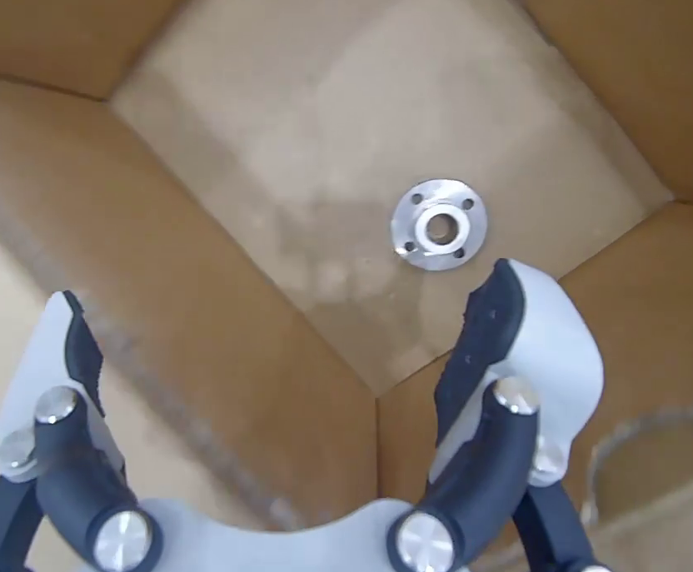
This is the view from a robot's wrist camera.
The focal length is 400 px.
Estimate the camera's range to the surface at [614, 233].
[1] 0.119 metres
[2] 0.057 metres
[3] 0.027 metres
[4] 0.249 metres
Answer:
[4]
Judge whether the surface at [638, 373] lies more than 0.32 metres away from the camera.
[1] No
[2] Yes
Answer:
[1]
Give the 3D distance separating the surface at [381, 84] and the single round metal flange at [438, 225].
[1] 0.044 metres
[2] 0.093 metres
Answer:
[2]
